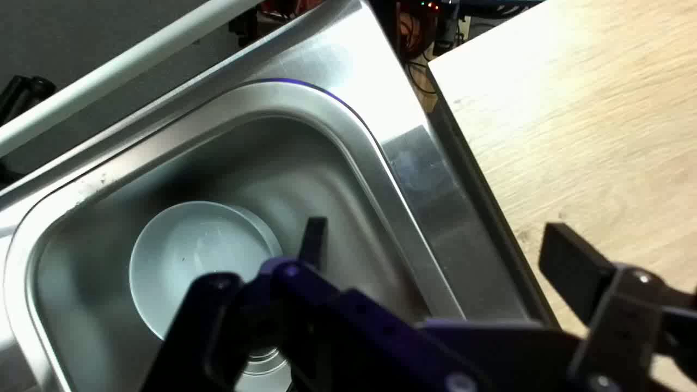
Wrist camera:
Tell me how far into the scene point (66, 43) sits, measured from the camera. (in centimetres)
approximately 138.3 centimetres
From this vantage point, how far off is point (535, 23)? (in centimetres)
approximately 33.3 centimetres
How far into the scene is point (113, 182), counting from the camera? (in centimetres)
approximately 39.9 centimetres
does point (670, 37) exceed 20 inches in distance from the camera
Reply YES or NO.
NO
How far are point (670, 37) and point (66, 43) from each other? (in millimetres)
approximately 1684 millimetres
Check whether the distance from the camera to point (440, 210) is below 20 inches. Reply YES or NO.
YES
